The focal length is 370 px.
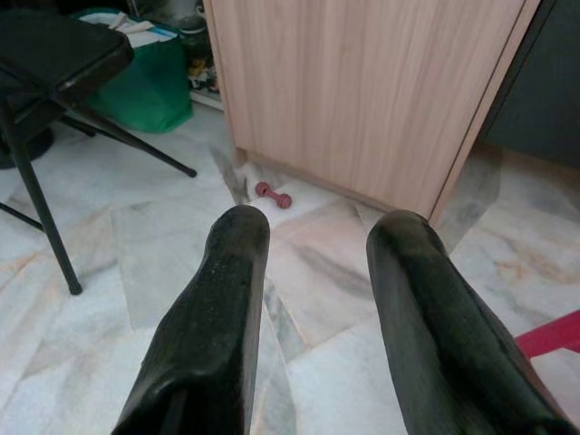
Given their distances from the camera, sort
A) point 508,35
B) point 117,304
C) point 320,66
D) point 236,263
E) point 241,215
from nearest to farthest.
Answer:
point 236,263 < point 241,215 < point 508,35 < point 320,66 < point 117,304

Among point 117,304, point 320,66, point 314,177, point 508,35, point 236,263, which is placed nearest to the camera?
point 236,263

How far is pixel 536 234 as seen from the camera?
0.953m

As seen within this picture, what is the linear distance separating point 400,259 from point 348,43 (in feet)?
2.183

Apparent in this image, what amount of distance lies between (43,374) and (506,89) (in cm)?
109.2

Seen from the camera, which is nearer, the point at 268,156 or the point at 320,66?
the point at 320,66

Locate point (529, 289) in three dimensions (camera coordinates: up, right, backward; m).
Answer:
(-0.165, 0.549, -0.856)

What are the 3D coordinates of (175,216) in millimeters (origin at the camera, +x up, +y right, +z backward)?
(6, -316, -987)

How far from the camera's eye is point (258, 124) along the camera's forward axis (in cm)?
92.7

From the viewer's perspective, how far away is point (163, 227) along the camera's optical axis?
96.3 centimetres

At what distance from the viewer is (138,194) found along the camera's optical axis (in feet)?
3.401

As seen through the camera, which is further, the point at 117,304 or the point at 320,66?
the point at 117,304

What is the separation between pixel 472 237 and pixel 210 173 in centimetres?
74.0

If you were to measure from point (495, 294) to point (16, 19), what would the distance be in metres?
1.243

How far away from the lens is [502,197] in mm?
1031

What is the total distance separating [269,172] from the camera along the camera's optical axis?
108.6 centimetres

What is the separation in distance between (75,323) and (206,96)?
2.692ft

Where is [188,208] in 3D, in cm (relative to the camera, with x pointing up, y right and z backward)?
(2.6, -28.7, -100.3)

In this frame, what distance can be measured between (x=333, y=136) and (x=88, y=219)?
681 millimetres

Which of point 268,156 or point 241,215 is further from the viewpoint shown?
point 268,156

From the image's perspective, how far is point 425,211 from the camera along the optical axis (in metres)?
0.849

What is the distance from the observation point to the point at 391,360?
86 millimetres

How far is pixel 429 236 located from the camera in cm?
8.7
